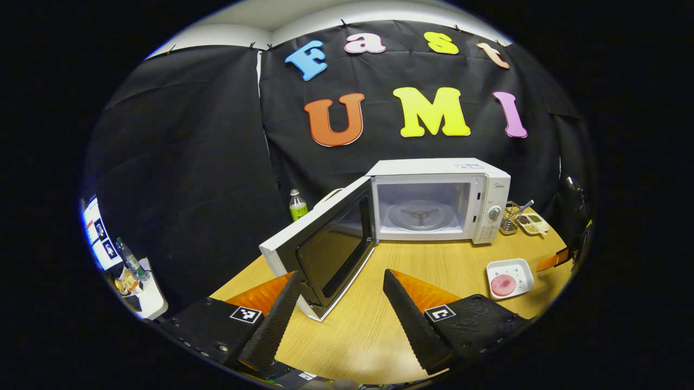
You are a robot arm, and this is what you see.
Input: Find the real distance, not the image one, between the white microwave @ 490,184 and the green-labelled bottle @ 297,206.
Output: about 55.4 centimeters
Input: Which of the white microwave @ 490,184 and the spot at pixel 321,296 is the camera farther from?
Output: the white microwave @ 490,184
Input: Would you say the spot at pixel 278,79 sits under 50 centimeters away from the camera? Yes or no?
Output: no
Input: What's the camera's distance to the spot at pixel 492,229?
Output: about 34.4 centimeters
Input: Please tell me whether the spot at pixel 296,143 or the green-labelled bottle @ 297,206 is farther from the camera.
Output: the spot at pixel 296,143
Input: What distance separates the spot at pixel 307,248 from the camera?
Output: about 23.4 centimeters
